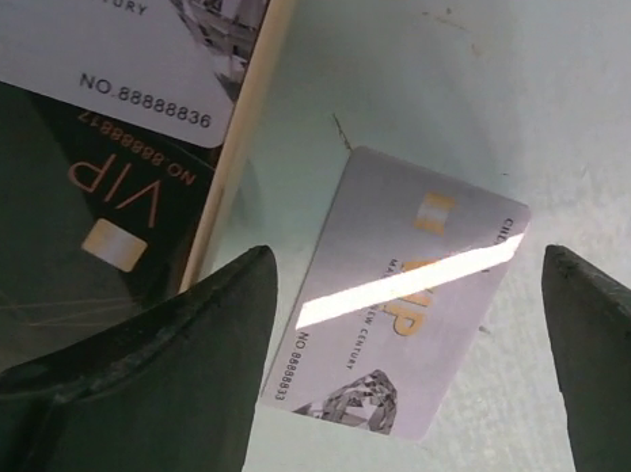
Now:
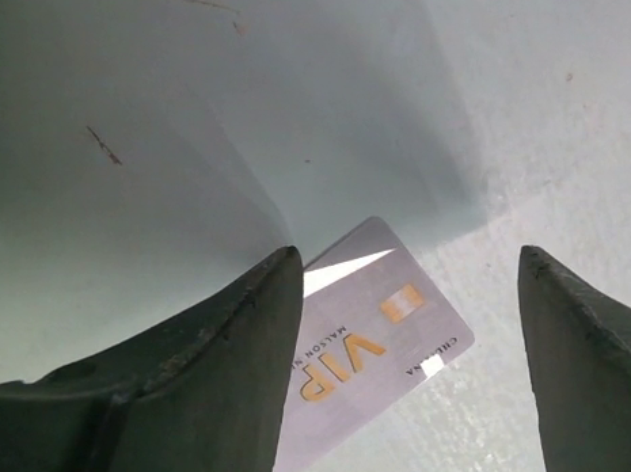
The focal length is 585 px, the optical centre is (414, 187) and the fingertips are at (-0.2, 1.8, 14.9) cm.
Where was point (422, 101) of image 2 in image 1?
[615, 137]
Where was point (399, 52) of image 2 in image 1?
[605, 90]
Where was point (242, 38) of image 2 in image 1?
[477, 59]
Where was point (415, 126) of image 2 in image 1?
[604, 159]
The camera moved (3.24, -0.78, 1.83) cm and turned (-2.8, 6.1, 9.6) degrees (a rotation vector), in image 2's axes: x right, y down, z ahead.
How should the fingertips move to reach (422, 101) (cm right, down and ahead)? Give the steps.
Match in image 1: (615, 137)
Lens distortion: small
With the camera's turn undone = (615, 137) rotated by (2.8, -6.1, -9.6) degrees = (536, 83)
Disparity in x = 536 - 422 = 114 px
Pixels from centre = 536 - 414 = 122 px
Depth = (focal length × move right - pixels from centre × move ahead) / disparity = (585 × 3.24 - 122 × 1.83) / 114 = (1895.4 - 223.26) / 114 = 1672.14 / 114 = 14.7 cm
Right of the camera = (x - centre x) × depth / focal length = (422 - 414) × 14.7 / 585 = 0.2 cm
Down from the camera = (y - centre y) × depth / focal length = (101 - 187) × 14.7 / 585 = -2.2 cm
Offset = (right, down, depth) - fingertips = (0.2, -2.2, 14.7) - (-0.2, 1.8, 14.9) = (0.4, -4.0, -0.2) cm
Is that point where the fingertips would close? no
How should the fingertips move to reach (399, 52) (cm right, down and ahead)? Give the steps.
Match in image 1: (605, 90)
Lens distortion: small
With the camera's turn undone = (605, 90) rotated by (2.8, -6.1, -9.6) degrees = (519, 39)
Disparity in x = 519 - 399 = 120 px
Pixels from centre = 519 - 414 = 105 px
Depth = (focal length × move right - pixels from centre × move ahead) / disparity = (585 × 3.24 - 105 × 1.83) / 120 = (1895.4 - 192.15) / 120 = 1703.25 / 120 = 14.2 cm
Right of the camera = (x - centre x) × depth / focal length = (399 - 414) × 14.2 / 585 = -0.4 cm
Down from the camera = (y - centre y) × depth / focal length = (52 - 187) × 14.2 / 585 = -3.3 cm
Offset = (right, down, depth) - fingertips = (-0.4, -3.3, 14.2) - (-0.2, 1.8, 14.9) = (-0.2, -5.1, -0.7) cm
Is that point where the fingertips would close? no
